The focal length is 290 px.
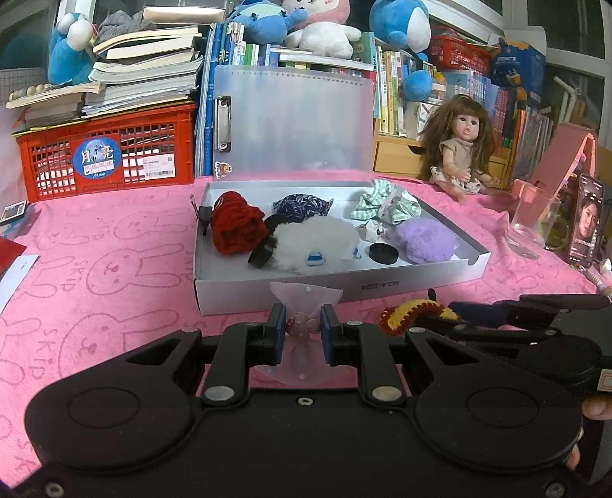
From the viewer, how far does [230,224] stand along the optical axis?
268 millimetres

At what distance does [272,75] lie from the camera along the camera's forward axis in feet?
1.499

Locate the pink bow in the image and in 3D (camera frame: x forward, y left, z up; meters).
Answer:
(306, 295), at (0.166, -0.001, -0.031)

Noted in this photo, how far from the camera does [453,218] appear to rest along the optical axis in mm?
450

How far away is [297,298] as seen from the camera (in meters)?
0.164

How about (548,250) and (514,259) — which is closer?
(514,259)

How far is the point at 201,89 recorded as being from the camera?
1.422ft

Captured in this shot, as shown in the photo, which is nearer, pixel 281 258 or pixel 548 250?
pixel 281 258

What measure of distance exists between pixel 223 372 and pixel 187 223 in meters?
0.308

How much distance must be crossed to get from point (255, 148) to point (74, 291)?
1.269 feet

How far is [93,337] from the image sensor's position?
0.551 ft

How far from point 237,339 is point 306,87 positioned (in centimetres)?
51.5

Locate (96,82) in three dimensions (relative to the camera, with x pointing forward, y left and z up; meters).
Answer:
(0.309, 0.331, 0.254)

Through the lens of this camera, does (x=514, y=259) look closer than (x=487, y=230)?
Yes

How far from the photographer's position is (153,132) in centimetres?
42.1

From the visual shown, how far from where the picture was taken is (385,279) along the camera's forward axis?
9.29 inches

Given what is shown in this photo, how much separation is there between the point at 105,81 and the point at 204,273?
1.302 feet

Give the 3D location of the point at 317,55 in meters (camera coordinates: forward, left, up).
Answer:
(0.495, -0.026, 0.380)
